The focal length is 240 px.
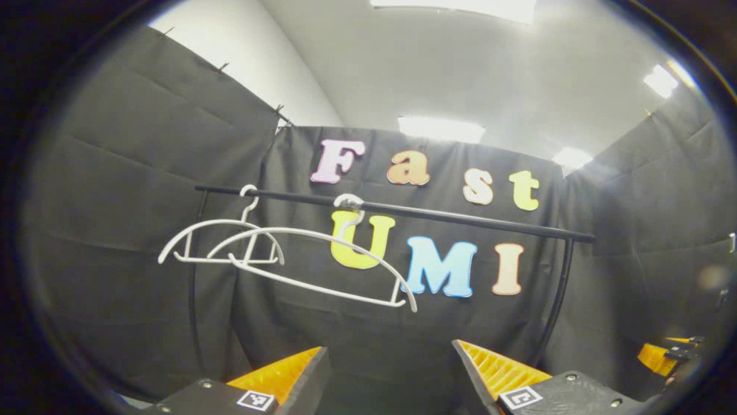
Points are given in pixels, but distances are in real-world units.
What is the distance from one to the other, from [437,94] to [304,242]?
101.03 inches

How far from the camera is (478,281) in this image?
0.989 m

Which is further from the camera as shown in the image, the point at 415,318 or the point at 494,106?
the point at 494,106

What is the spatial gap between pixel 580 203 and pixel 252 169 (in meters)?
1.900

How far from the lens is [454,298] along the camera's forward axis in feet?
3.215

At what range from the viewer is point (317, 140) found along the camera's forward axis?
148.9 cm

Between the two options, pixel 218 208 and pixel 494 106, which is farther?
pixel 494 106

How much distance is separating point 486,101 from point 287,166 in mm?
2428

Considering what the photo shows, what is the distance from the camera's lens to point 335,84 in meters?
2.917

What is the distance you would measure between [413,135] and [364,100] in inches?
87.39

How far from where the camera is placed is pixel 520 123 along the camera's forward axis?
2437 mm

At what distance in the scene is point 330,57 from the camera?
92.26 inches

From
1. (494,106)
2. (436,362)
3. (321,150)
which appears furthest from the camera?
(494,106)

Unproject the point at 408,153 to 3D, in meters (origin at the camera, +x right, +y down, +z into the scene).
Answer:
(0.232, -0.367, 1.354)

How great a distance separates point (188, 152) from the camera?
0.907 meters

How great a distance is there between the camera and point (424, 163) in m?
1.298

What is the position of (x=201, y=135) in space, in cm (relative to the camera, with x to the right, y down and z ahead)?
(-89.0, -45.6, 97.1)

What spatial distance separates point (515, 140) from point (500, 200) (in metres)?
2.506

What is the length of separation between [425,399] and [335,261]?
3.241 feet

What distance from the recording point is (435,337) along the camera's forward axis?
3.015ft

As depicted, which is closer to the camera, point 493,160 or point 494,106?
point 493,160

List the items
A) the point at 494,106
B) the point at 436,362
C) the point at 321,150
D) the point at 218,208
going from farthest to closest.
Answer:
the point at 494,106 > the point at 321,150 > the point at 218,208 > the point at 436,362

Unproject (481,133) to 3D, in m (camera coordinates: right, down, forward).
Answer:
(1.585, -1.240, 2.952)
